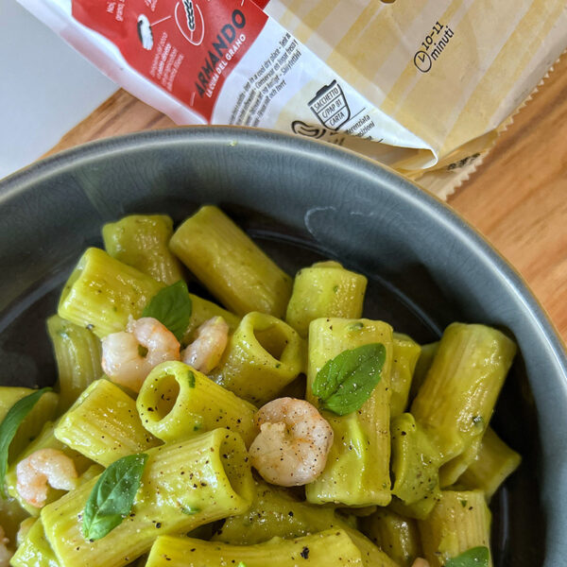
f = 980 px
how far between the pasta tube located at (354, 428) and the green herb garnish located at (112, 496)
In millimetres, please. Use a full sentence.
The estimated distance from the green herb garnish located at (112, 496) to the pasta tube located at (354, 428) is 67 millimetres.
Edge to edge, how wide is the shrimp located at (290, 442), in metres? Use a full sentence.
The real width of the shrimp located at (290, 442) is roughly 0.021 metres.
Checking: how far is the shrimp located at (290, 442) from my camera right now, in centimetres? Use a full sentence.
From the viewpoint of this photo, the shrimp located at (290, 442) is 26.6 centimetres away.
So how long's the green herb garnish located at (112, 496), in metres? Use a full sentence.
A ruler laid along the green herb garnish located at (112, 496) would read about 0.026 metres.
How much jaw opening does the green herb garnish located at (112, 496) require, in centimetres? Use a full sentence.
The span of the green herb garnish located at (112, 496) from edge to edge is 1.1 centimetres.
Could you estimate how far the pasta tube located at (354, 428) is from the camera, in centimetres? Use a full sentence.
The distance between the lens and the pasta tube located at (354, 428) is 26.9 centimetres.
